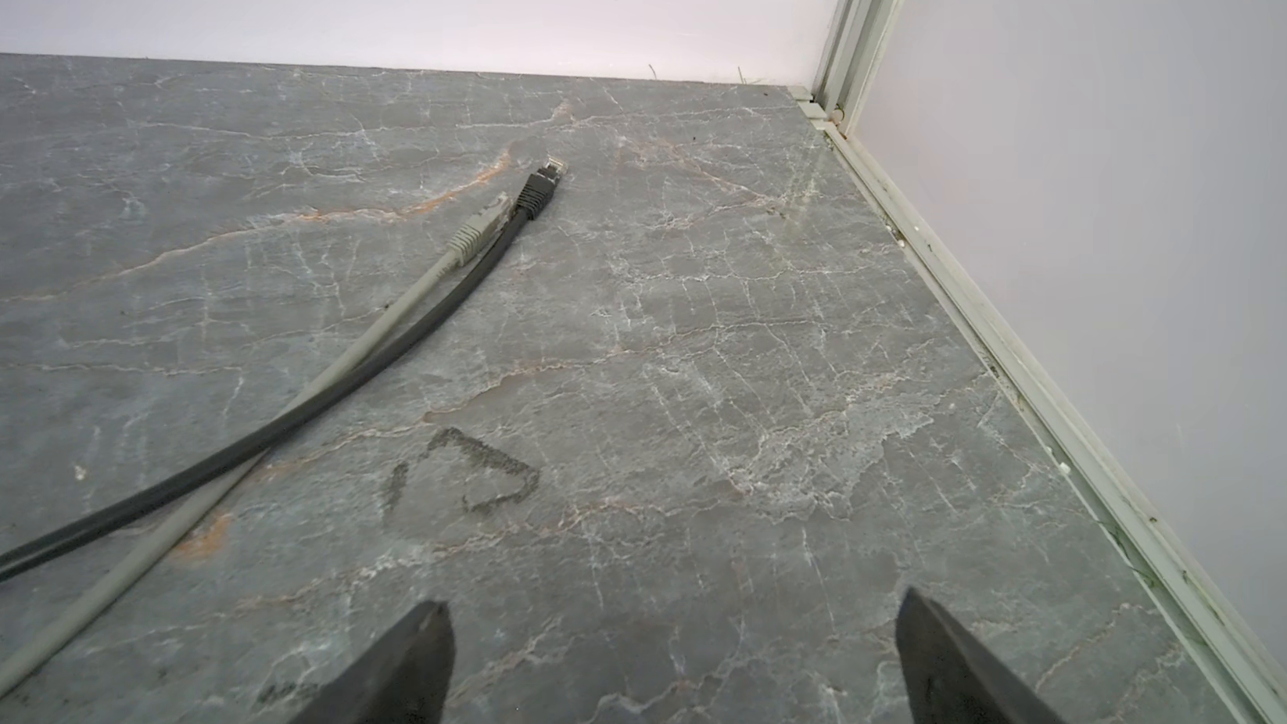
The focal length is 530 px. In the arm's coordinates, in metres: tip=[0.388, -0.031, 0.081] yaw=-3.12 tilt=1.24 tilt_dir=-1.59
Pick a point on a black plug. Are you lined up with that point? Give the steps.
Black plug: at (541, 186)
Where the gripper would land if it went straight down: (645, 715)
Gap right in the image ≈ -0.062 m
Gap up in the image ≈ 0.214 m
Image right, in the arm's axes = (cos(yaw), sin(yaw)) = (cos(-3.12), sin(-3.12)) = (-1.000, -0.022)
Image up, in the arm's axes = (-sin(yaw), cos(yaw)) = (0.022, -1.000)
Move = gap right * image right + gap up * image up = -0.062 * (-1.000, -0.022) + 0.214 * (0.022, -1.000) = (0.067, -0.213) m
Target = tip + move = (0.388, -0.031) + (0.067, -0.213) = (0.455, -0.244) m
Length of the move = sqrt(0.067^2 + (-0.213)^2) = 0.223 m
Lined up (within 0.02 m)? 0.223 >= 0.02, so no
